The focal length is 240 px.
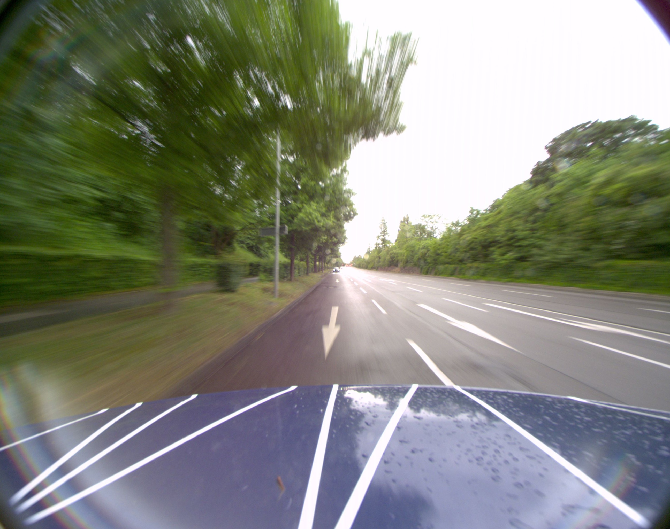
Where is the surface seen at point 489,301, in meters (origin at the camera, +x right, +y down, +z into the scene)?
(6.89, 1.52, 10.54)

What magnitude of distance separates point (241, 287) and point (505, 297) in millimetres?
12158

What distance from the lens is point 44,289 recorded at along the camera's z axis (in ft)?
19.3

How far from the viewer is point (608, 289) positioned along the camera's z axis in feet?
38.1

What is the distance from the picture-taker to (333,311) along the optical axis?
8.77 metres

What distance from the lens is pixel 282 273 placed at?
16318 mm

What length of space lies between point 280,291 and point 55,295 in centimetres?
723

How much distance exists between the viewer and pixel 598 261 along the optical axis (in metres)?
12.4

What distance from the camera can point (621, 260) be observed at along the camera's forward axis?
11.9m

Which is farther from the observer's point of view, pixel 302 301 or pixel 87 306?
pixel 302 301

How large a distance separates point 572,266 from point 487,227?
944 cm

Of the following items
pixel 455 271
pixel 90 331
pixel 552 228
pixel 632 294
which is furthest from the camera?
pixel 455 271

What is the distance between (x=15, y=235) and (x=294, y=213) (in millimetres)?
11117

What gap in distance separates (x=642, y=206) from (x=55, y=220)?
84.2ft

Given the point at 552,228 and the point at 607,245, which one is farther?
the point at 552,228

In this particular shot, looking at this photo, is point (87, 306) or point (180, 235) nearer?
point (87, 306)

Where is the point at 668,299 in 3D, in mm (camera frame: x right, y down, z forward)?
(13201, 1290, 9353)

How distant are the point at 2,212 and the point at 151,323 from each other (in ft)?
21.9

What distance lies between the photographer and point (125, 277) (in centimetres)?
821

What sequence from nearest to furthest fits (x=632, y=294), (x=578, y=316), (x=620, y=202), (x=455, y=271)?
(x=578, y=316), (x=632, y=294), (x=620, y=202), (x=455, y=271)

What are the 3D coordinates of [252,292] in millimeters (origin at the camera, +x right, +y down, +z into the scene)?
(-3540, 1079, 9921)

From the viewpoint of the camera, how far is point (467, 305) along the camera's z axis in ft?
30.2

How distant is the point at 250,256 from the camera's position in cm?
2689
